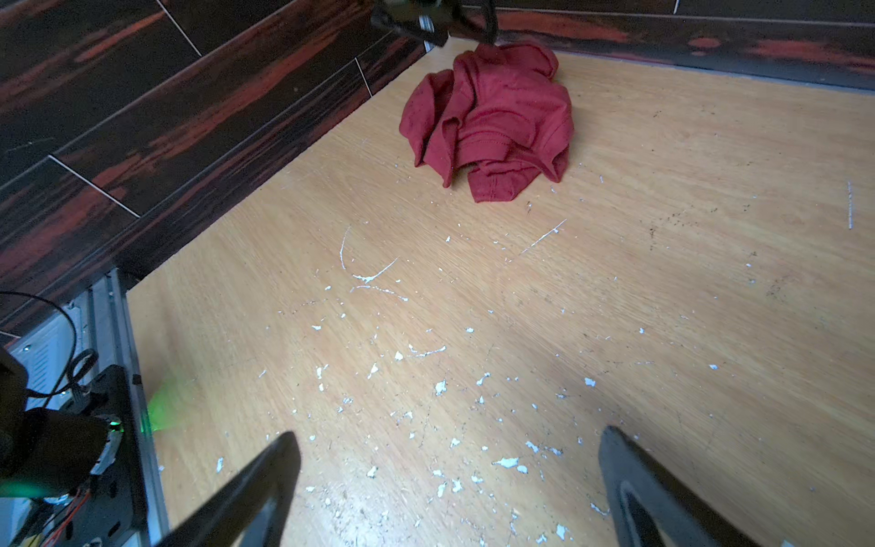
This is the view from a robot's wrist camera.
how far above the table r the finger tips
To bring its tips level with the table, the hand must descend 152 mm.
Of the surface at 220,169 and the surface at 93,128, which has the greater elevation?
Of the surface at 220,169 and the surface at 93,128, the surface at 93,128 is higher.
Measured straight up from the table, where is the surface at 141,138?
The surface at 141,138 is 113 mm above the table.
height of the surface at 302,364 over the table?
The surface at 302,364 is 0 mm above the table.
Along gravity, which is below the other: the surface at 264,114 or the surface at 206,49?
Of the surface at 264,114 and the surface at 206,49, the surface at 264,114 is lower.
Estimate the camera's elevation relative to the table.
The lens's height over the table is 254 mm.
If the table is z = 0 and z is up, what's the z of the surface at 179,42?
Relative to the table, the height of the surface at 179,42 is 174 mm.
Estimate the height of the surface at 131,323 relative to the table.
The surface at 131,323 is 0 mm above the table.
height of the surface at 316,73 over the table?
Relative to the table, the height of the surface at 316,73 is 60 mm.
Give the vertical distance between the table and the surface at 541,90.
Relative to the table, the height of the surface at 541,90 is 55 mm.
